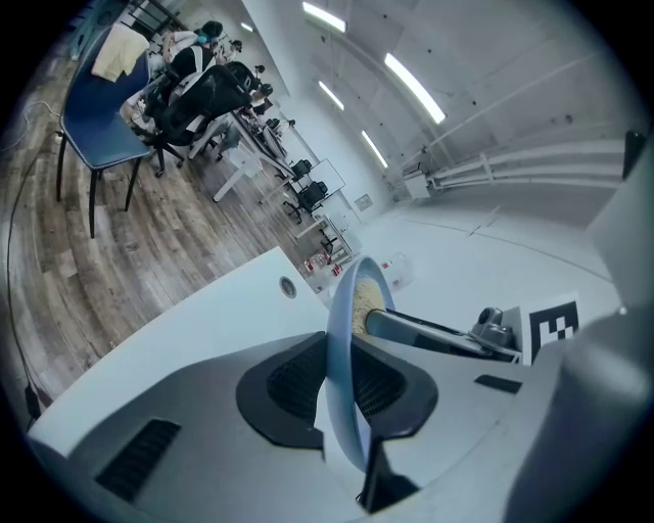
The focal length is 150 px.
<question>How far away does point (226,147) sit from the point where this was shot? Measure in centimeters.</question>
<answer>151.2 cm from the camera.</answer>
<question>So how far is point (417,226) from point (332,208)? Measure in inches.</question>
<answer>roughly 136.4 in</answer>
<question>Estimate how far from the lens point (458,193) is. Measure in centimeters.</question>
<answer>It's roughly 251.7 cm from the lens.</answer>
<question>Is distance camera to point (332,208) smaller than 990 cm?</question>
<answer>yes</answer>
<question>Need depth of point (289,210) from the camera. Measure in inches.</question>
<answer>About 145.9 in.</answer>
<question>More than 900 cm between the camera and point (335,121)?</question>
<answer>no</answer>
